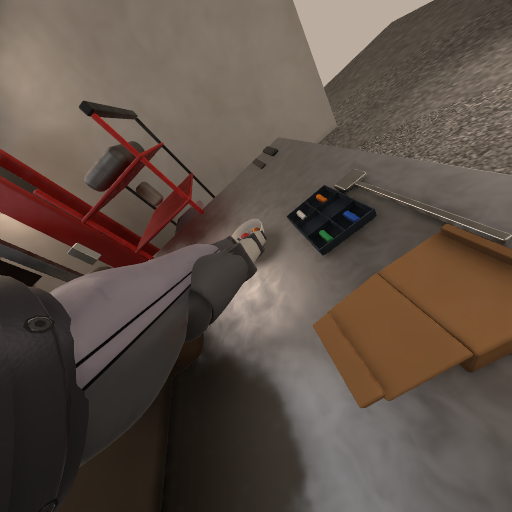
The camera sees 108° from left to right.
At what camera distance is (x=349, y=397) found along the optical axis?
0.974 ft

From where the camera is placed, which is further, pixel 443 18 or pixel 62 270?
pixel 443 18

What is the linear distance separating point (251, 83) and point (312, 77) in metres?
0.765

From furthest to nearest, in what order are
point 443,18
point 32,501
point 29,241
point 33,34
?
1. point 443,18
2. point 29,241
3. point 33,34
4. point 32,501

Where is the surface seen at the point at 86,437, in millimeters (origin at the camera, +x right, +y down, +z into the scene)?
(-35, 38, 38)

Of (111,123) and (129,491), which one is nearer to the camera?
(129,491)

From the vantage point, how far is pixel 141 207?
255.9 centimetres

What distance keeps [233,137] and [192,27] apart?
95.8cm

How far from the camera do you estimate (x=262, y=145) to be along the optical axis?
250.5 cm

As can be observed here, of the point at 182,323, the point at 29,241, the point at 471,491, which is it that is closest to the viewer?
the point at 182,323

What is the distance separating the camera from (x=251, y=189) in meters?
1.042

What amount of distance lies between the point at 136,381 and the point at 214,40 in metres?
2.884

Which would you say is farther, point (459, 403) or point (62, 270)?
point (62, 270)

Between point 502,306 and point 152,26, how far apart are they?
293.1 cm

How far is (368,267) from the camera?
0.395 metres

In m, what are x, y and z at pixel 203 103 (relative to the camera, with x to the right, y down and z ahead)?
(-0.602, -1.749, 2.108)

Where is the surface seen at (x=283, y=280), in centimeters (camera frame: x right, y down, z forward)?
(7.8, 6.9, 52.0)

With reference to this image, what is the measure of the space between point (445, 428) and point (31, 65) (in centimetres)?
330.9

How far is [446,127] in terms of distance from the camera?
4.821ft

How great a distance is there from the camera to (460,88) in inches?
63.28

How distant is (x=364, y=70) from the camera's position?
3.128m

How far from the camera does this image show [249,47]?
6.392ft

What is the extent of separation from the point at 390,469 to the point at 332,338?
6.49 inches
